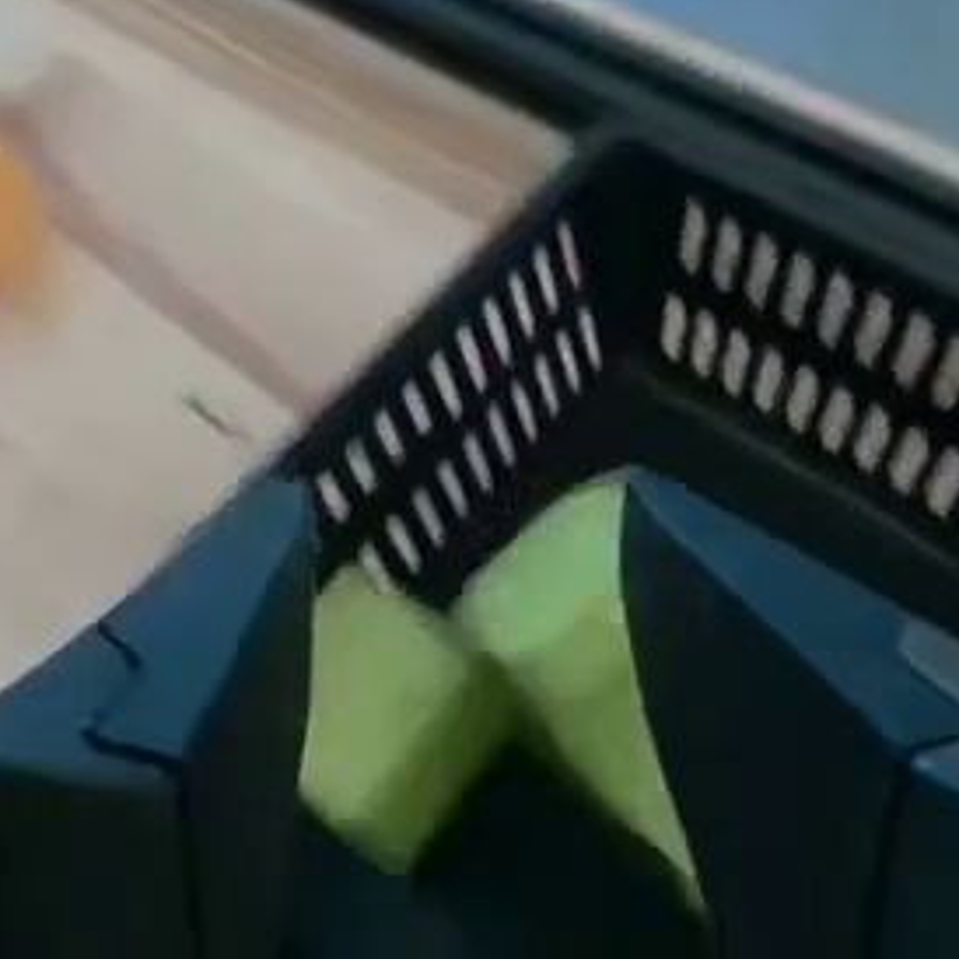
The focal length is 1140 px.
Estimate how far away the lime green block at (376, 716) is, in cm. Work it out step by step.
True span ≈ 3.4 cm
Edges: (309, 807), (444, 624)
Span in the image = √((444 − 309)² + (807 − 624)²) = 227 px
Distance from the camera = focal length × true span ÷ span in the image = 1140 × 3.4 ÷ 227 = 17.1 cm
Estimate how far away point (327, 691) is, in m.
0.178
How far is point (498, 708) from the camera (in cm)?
18.5
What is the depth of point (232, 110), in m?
0.307
